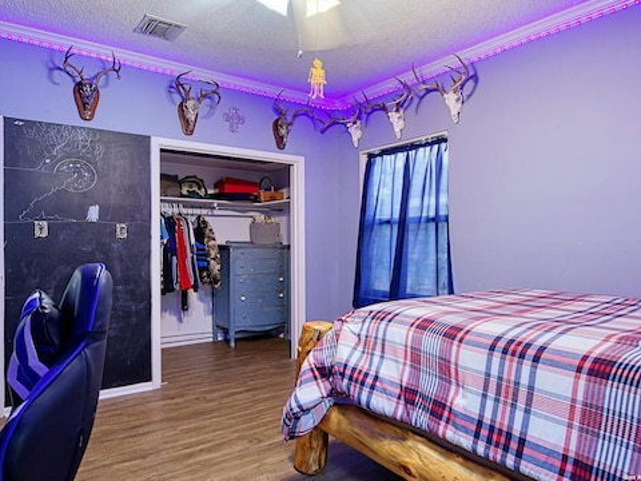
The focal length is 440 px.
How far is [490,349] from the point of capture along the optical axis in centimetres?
140

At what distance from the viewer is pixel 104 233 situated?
3015 mm

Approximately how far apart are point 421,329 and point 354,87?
2873 mm

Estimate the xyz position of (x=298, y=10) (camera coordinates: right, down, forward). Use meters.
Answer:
(-0.13, -1.34, 2.57)

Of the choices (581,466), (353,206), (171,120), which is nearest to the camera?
(581,466)

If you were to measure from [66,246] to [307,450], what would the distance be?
6.77 ft

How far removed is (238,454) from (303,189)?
8.05 ft

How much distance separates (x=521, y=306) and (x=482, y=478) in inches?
31.7

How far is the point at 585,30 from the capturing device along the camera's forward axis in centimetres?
267

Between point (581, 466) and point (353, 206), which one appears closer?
point (581, 466)

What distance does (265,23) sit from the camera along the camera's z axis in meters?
2.70

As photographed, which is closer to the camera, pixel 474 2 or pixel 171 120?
pixel 474 2

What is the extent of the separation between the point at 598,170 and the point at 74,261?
332cm

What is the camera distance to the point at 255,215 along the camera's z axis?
512 centimetres

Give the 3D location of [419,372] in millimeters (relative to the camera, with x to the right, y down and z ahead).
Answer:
(343, 459, 1564)

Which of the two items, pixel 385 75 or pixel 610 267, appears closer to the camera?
pixel 610 267

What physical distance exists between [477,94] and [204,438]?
286 cm

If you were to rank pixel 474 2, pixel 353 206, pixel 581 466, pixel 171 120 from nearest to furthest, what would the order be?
pixel 581 466 → pixel 474 2 → pixel 171 120 → pixel 353 206

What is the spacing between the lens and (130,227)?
3119 millimetres

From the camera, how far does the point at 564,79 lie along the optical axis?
2766 millimetres

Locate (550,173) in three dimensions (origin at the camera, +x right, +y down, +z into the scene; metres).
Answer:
(1.42, -0.42, 2.82)

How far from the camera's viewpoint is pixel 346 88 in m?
3.98

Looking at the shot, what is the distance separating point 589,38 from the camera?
266 cm
